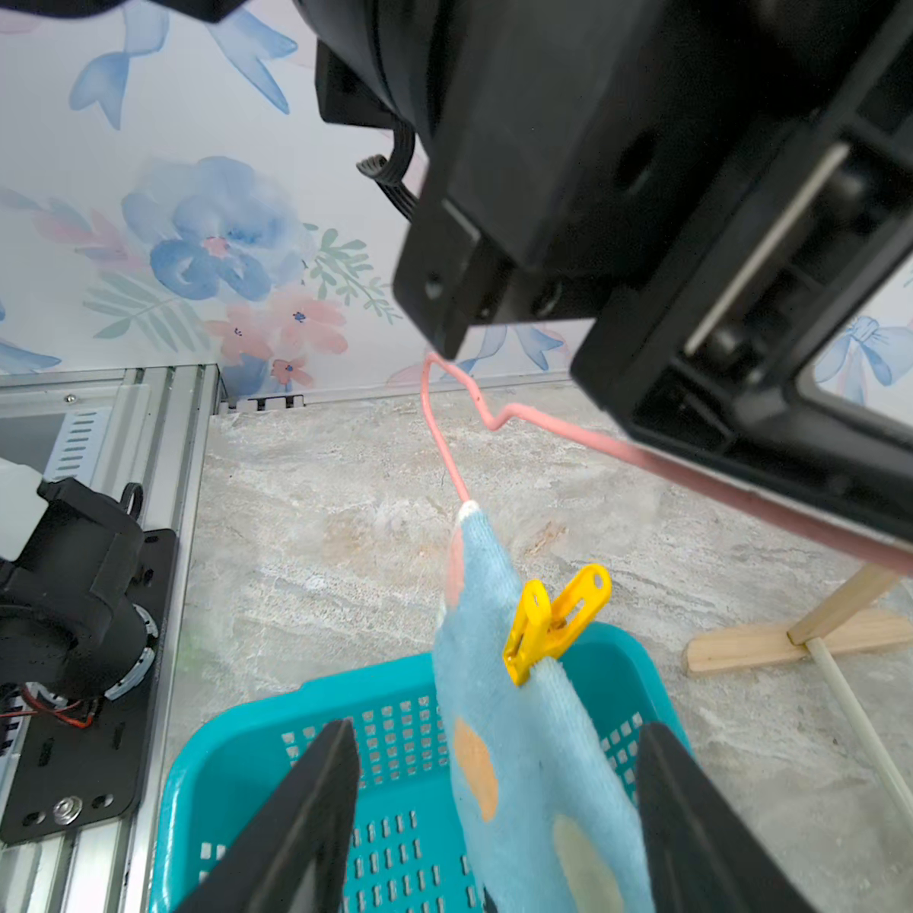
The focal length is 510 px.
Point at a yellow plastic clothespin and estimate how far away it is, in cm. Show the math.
Position in the image: (544, 632)
Edge pixels: (521, 593), (575, 639)
Size in pixels = sqrt((575 - 521)^2 + (639 - 593)^2) = 71 px
Real size: about 2.3 cm
Distance from the camera = focal length * real size / size in pixels = 510 * 2.3 / 71 = 16.5 cm
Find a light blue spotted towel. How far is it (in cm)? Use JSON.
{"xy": [549, 819], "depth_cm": 17.3}
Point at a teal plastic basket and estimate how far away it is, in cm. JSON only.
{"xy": [371, 689], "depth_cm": 28.3}
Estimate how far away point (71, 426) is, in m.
0.500
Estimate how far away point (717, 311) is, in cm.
6.8
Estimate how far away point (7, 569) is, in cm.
24.8
